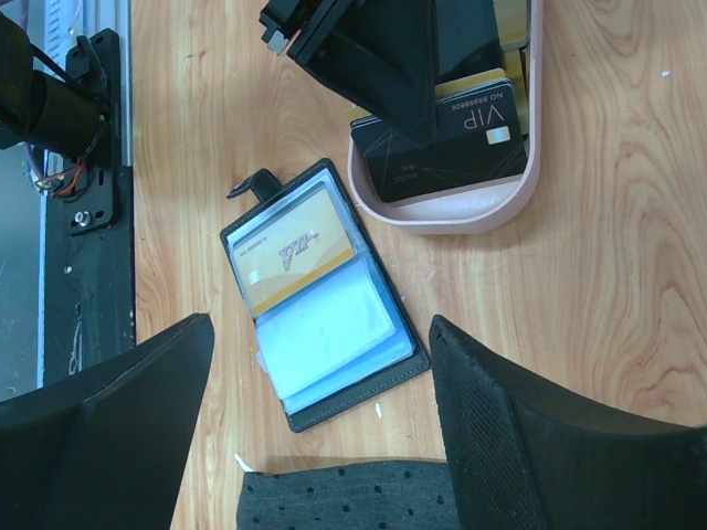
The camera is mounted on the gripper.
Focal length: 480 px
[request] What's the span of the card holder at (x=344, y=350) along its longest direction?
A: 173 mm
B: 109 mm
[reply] A: 173 mm
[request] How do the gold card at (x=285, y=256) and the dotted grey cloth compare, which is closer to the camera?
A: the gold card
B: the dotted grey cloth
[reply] B: the dotted grey cloth
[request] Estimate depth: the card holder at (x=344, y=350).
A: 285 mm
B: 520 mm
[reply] A: 285 mm
